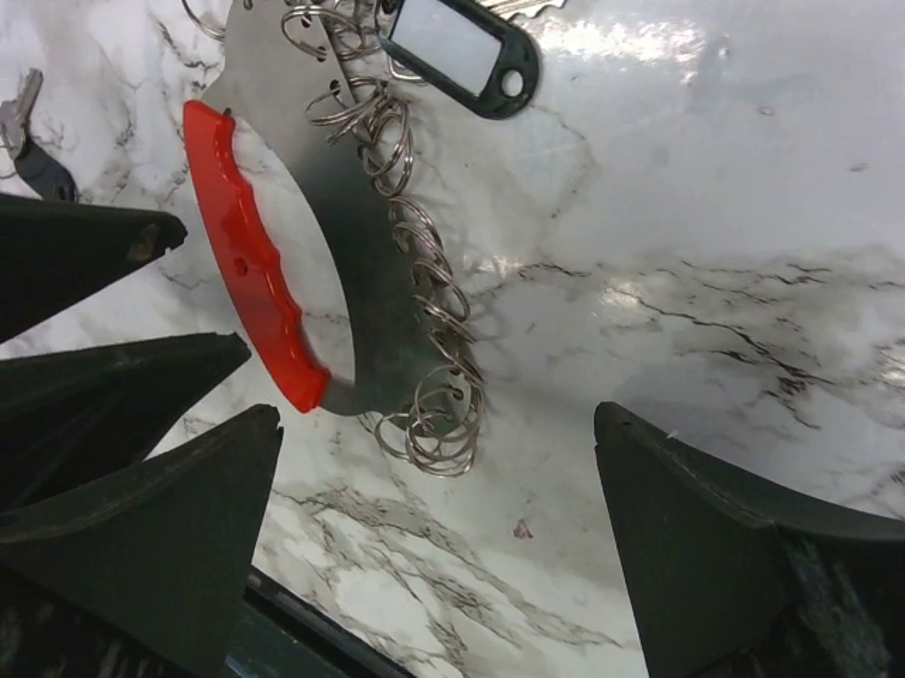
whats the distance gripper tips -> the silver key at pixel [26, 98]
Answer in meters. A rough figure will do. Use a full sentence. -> Measured at the fingertips, my distance to the silver key at pixel [26, 98] is 0.25 m.
